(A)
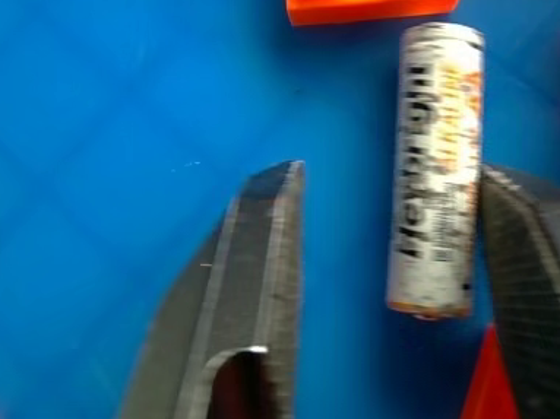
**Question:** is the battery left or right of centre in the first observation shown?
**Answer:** Right.

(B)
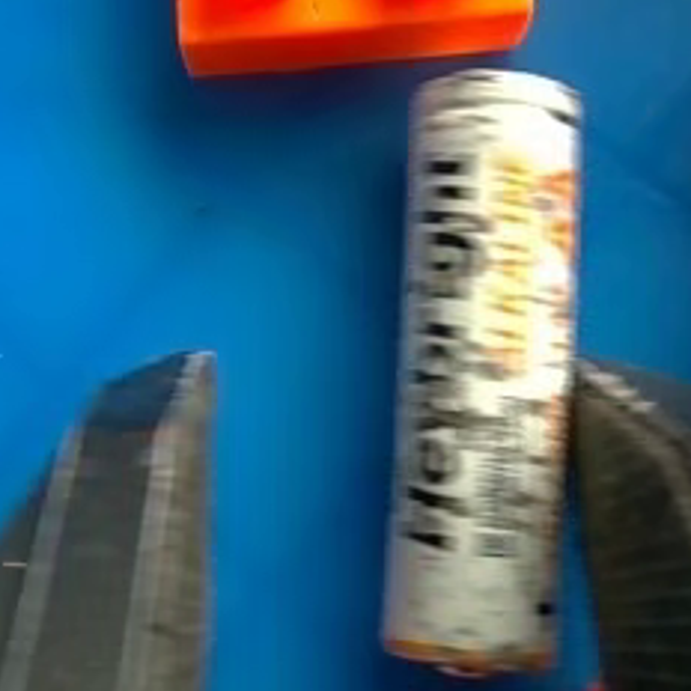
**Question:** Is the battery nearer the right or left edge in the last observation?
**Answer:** Right.

